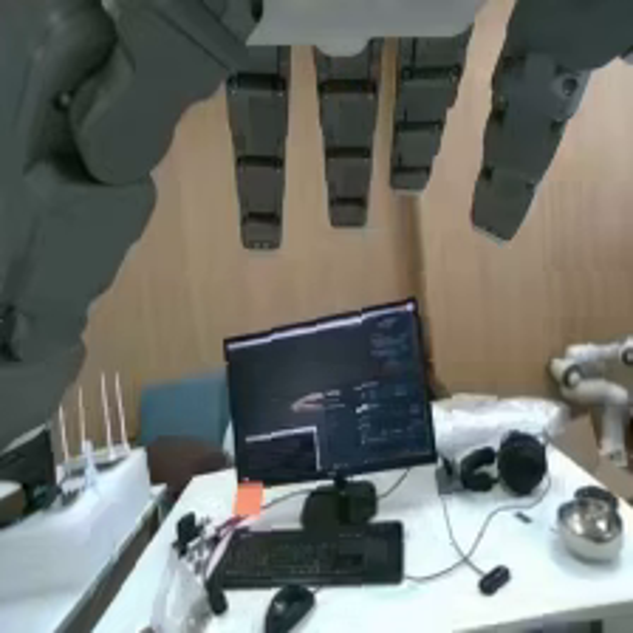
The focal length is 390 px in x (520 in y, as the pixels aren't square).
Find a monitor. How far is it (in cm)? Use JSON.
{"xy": [343, 394], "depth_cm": 103.5}
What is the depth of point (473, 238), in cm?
249.8
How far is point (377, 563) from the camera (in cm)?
82.6
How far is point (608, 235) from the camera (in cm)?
255.2
